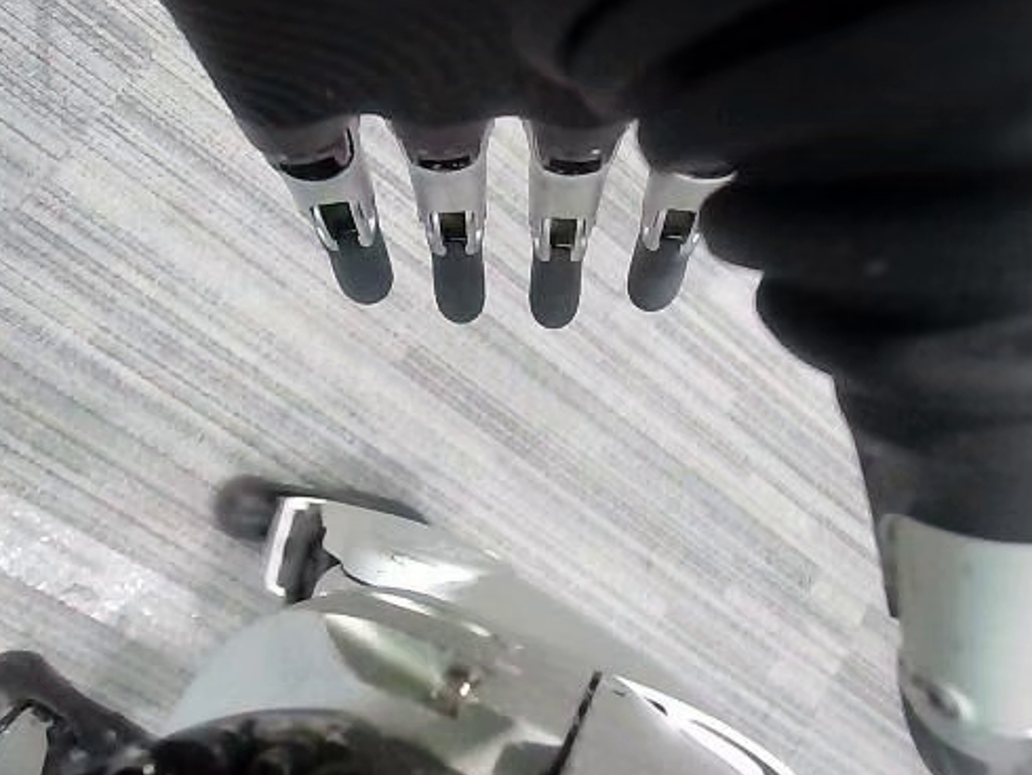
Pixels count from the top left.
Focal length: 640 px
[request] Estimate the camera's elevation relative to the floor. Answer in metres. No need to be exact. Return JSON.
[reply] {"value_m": 0.61}
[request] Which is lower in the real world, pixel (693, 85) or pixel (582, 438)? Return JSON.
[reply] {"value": "pixel (582, 438)"}
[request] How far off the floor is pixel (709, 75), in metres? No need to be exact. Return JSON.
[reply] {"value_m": 0.56}
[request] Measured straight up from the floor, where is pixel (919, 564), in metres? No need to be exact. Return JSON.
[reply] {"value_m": 0.55}
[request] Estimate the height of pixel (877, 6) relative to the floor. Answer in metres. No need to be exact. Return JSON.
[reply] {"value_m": 0.57}
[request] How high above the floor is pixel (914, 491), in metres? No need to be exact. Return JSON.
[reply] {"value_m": 0.55}
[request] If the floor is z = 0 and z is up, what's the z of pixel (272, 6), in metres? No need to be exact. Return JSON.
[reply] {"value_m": 0.54}
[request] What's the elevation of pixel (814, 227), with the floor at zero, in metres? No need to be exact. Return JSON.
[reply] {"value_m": 0.56}
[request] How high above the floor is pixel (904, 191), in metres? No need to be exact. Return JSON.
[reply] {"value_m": 0.57}
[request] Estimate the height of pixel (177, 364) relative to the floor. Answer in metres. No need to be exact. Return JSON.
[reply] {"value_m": 0.00}
